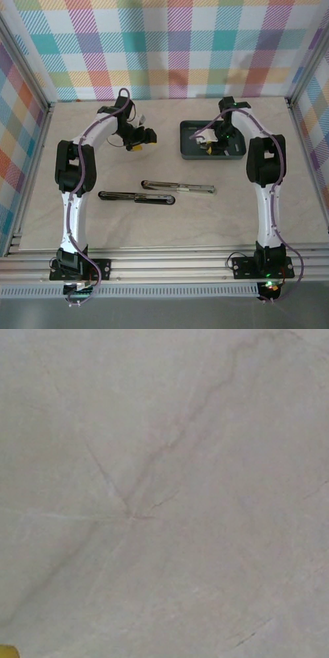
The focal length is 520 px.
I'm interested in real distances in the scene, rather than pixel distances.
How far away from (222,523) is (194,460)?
25mm

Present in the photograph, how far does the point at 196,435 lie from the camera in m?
0.149

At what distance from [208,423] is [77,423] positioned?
39 mm

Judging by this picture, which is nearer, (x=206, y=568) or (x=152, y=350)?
(x=152, y=350)

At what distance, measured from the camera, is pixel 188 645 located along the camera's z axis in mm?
172

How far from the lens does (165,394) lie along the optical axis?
141 millimetres

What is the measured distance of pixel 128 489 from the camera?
14.4 cm

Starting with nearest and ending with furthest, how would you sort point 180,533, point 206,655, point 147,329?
point 147,329 < point 180,533 < point 206,655

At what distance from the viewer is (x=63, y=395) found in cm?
12.8

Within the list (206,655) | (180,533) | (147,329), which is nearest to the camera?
(147,329)

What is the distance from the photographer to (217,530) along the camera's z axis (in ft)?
0.536

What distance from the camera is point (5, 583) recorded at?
135 mm

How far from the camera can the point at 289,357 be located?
0.157 metres

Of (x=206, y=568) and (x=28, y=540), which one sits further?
(x=206, y=568)

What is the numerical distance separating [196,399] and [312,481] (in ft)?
0.189

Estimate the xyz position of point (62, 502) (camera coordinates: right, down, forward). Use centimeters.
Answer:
(-2.6, 0.2, 13.6)

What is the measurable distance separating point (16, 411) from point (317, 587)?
0.130 m

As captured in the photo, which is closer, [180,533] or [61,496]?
[61,496]

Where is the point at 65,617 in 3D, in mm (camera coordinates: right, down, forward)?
(-27, 34, 147)

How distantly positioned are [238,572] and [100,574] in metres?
0.049

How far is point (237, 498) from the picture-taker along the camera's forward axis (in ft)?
0.537

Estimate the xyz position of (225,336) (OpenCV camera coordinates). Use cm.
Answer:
(1.7, -4.4, 14.4)

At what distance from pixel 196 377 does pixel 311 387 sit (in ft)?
0.145
